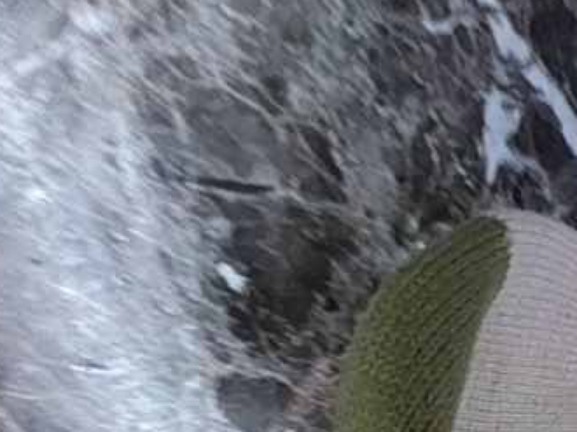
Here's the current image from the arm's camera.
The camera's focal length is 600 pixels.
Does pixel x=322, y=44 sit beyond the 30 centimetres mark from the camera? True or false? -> false
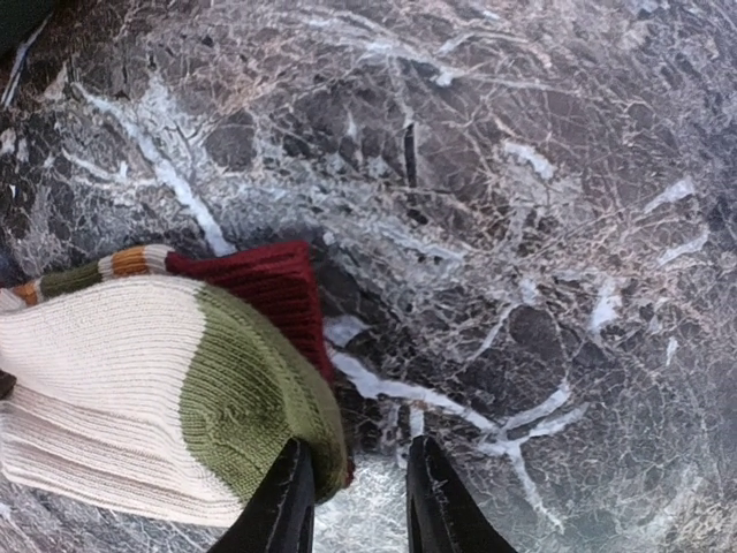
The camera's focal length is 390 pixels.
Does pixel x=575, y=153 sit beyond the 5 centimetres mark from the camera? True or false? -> true
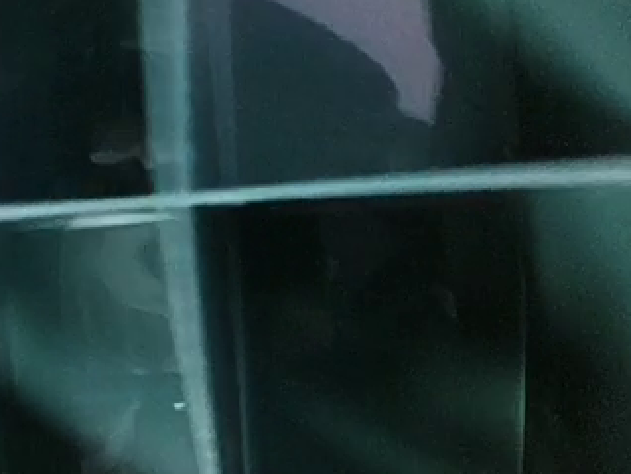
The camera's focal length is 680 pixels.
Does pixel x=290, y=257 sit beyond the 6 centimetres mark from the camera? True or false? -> true
